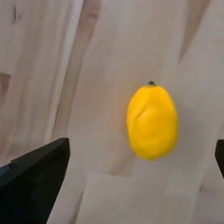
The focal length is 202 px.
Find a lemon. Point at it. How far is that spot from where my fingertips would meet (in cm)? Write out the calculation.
Where the fingertips would meet: pixel (147, 149), depth ≈ 11.0 cm
Lemon: pixel (152, 122), depth ≈ 16.5 cm
Forward = object depth - fingertip depth = 16.5 - 11.0 = 5.5 cm
Right of the fingertips ≈ 0.9 cm
Down from the fingertips ≈ -1.2 cm
Straight-line distance = √(forward² + right² + down²) = √(5.5² + 0.9² + (-1.2)²) = 5.7 cm
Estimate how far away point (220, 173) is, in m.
0.24
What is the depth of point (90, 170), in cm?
20.5
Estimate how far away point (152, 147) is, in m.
0.17
